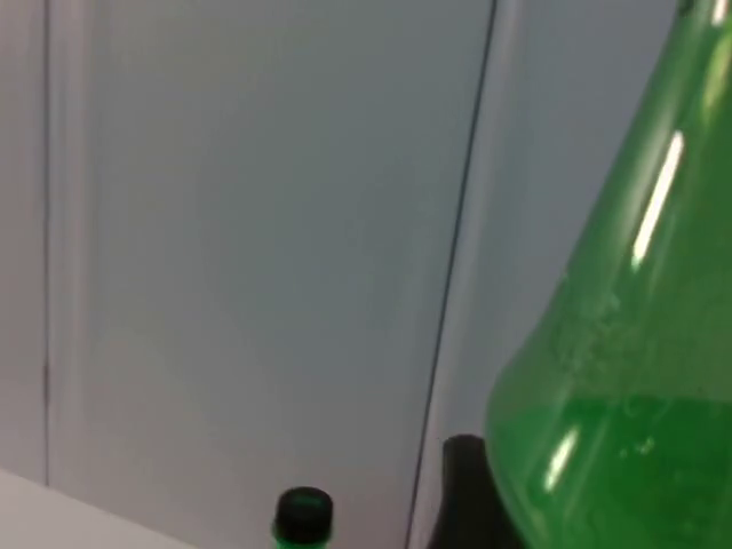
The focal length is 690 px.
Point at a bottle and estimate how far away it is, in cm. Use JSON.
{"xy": [303, 520], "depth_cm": 34.6}
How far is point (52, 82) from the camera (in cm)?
61.0
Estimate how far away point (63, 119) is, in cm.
61.5
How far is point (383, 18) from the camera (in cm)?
48.9
